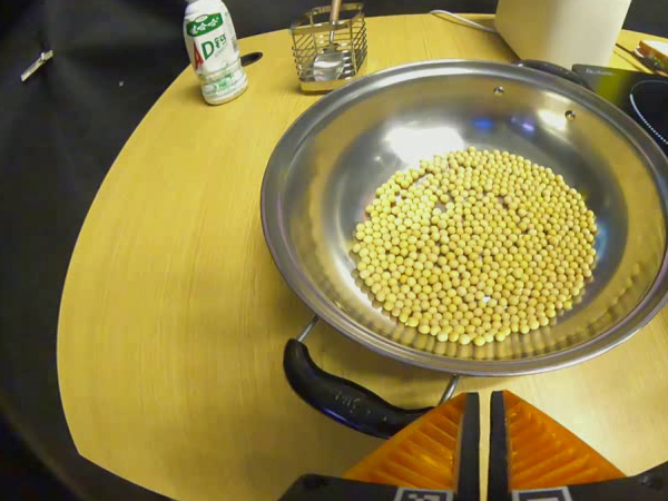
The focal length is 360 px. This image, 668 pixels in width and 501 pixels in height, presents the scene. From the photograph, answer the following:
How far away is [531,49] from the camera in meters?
0.34

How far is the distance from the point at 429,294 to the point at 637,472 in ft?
0.62

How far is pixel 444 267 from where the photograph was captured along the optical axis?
0.705ft

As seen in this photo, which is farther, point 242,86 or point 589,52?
point 242,86

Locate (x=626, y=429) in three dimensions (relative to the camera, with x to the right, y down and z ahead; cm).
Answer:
(15.8, 13.2, 13.6)

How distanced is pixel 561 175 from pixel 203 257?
0.30 m

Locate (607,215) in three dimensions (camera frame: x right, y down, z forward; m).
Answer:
(0.185, -0.027, 0.190)

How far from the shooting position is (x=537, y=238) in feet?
0.68

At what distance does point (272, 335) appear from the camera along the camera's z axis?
0.771ft

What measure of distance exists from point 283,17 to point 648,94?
0.71 m

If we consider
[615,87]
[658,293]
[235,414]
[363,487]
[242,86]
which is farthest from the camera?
[242,86]

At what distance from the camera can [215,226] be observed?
0.30m

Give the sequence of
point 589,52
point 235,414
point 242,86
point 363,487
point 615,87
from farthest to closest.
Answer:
point 242,86
point 589,52
point 615,87
point 235,414
point 363,487

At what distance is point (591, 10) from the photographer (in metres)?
0.24

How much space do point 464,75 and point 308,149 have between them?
137 mm

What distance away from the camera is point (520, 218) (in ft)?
0.71

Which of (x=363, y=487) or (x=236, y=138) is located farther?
(x=236, y=138)

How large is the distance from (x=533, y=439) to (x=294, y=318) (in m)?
0.17

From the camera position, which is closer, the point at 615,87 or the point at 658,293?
the point at 658,293

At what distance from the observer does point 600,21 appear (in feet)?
0.82

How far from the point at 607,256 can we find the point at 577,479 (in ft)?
0.59

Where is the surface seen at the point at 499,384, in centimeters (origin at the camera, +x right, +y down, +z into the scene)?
(8.9, 9.2, 17.9)

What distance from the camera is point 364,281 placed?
0.731ft
